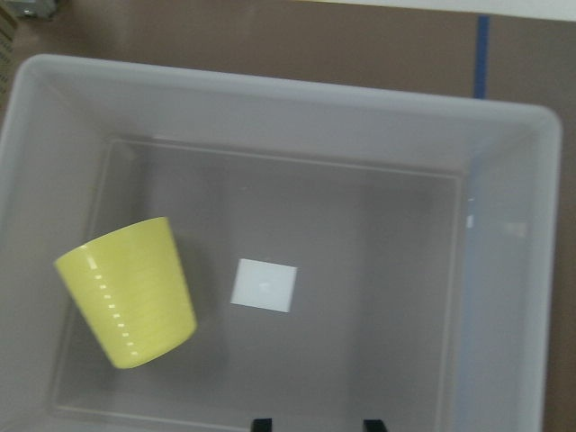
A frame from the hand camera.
Q1. Report the point-to-point distance between the spot at pixel (125, 79) and the spot at pixel (317, 139). (in millimetres)
A1. roughly 137 millimeters

Q2. Would the spot at pixel (125, 79) be more than 400 millimeters from the camera in this shot?
A2. no

Q3. What depth would a depth sensor at the camera report for the spot at pixel (320, 15)? (in millimetres)
A3. roughly 366 millimeters

